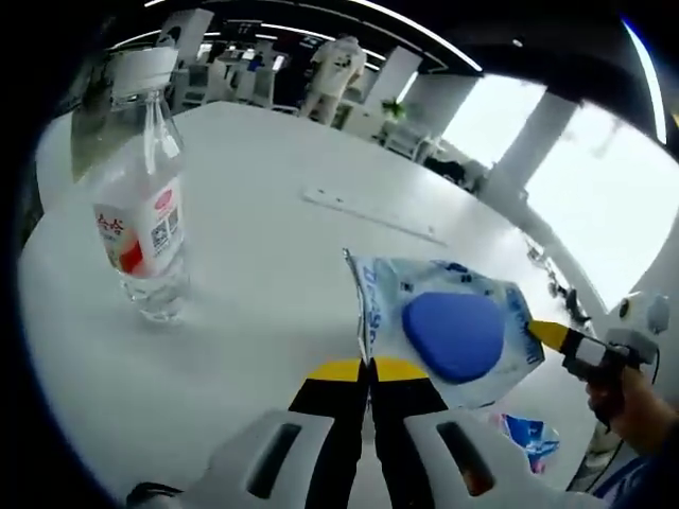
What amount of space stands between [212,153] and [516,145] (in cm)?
328.2

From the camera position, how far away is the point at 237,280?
0.183 metres

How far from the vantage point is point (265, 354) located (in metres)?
0.151

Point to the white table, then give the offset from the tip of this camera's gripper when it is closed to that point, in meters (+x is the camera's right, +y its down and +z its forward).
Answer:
(255,265), offset (-0.102, -0.046, 0.079)

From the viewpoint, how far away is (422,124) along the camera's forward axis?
14.372 ft

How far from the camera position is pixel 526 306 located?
0.196 metres

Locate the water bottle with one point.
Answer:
(143, 228)

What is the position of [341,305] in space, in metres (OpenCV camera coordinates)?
(-0.020, 0.044, 0.218)

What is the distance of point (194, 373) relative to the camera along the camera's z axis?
0.365 feet

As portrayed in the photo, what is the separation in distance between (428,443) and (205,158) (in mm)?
440

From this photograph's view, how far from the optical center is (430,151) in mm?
2711

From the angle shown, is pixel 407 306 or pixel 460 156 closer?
pixel 407 306

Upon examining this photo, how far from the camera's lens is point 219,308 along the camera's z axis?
15.6 centimetres

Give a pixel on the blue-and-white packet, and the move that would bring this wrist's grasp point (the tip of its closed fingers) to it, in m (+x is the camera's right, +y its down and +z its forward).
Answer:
[451,323], offset (0.069, -0.004, 0.030)

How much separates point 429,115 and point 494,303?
17.834 ft

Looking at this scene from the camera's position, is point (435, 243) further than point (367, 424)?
Yes

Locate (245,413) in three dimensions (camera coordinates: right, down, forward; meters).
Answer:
(-0.079, 0.104, 0.112)

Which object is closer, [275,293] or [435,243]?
[275,293]

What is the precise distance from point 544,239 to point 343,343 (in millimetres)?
2532

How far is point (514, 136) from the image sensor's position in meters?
2.224
